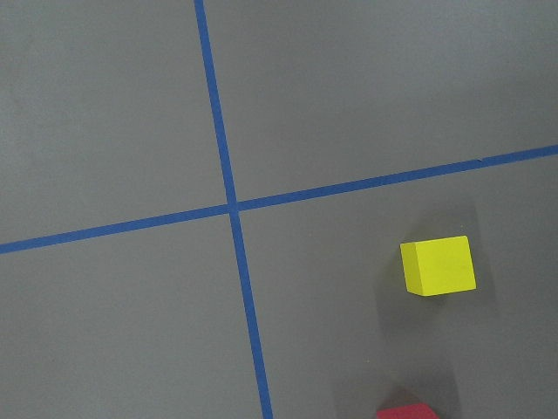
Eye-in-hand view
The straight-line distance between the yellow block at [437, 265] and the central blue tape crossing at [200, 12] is thirty-six centimetres.
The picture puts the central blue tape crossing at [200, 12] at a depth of forty-five centimetres.
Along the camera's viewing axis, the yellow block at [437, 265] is thirty-seven centimetres out.
